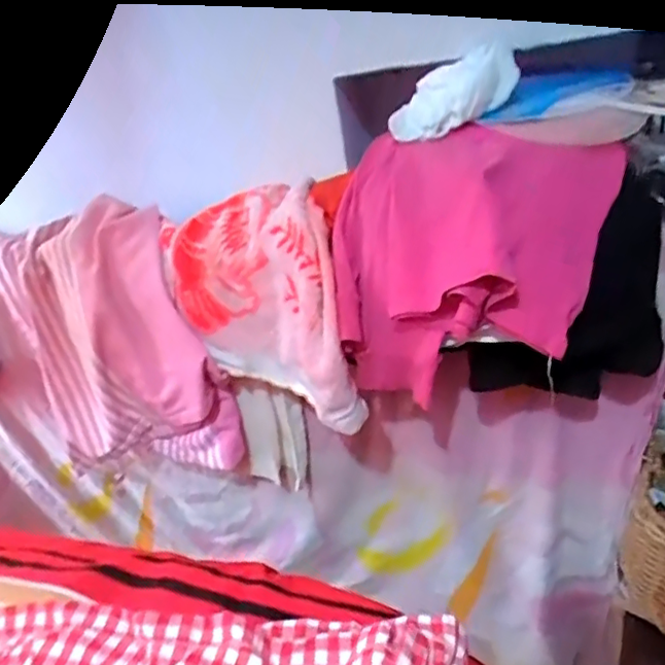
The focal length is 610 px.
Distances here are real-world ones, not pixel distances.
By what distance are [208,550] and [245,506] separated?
18.9 cm

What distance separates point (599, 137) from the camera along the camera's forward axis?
2.283 feet

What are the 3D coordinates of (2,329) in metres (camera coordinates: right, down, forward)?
(-0.527, -0.004, 0.971)

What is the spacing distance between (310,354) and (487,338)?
17.7 centimetres

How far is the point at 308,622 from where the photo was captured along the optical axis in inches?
19.61

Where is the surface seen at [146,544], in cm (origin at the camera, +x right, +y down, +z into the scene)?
(-34.3, 39.1, 112.3)

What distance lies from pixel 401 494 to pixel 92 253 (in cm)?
54.8

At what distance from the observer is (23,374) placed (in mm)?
982

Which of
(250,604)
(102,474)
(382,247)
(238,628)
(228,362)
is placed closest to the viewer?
(238,628)

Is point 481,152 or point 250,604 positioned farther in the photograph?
point 481,152

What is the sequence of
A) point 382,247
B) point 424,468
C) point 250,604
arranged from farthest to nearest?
point 424,468 → point 382,247 → point 250,604

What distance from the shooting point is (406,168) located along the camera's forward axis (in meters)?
0.59

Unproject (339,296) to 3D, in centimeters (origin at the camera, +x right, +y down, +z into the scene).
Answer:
(0.7, -3.6, 62.2)

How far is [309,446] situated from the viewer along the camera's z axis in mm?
830

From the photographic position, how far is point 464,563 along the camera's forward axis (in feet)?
3.04

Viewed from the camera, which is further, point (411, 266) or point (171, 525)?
point (171, 525)

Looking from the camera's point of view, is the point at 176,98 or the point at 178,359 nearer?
the point at 178,359

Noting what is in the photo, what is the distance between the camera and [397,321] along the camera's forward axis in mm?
592

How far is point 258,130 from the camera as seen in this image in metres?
1.08

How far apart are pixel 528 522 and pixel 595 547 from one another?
3.74 inches

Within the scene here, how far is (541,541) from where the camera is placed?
867mm

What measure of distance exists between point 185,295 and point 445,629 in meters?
0.47

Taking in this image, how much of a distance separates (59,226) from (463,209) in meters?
0.62
